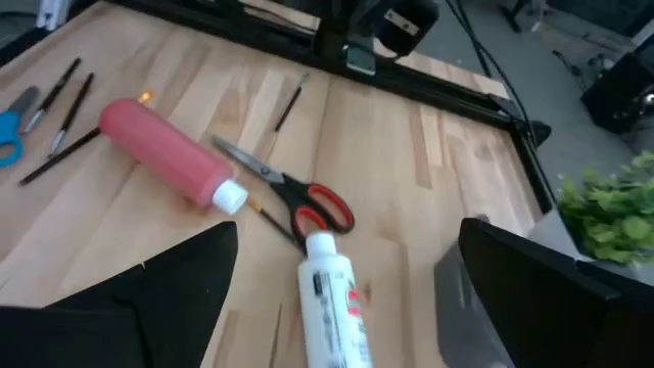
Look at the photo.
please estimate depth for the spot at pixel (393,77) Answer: about 58.4cm
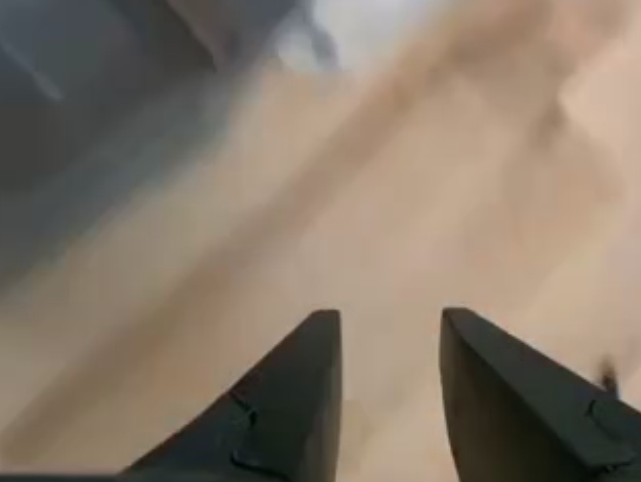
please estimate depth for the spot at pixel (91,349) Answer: about 20.1cm
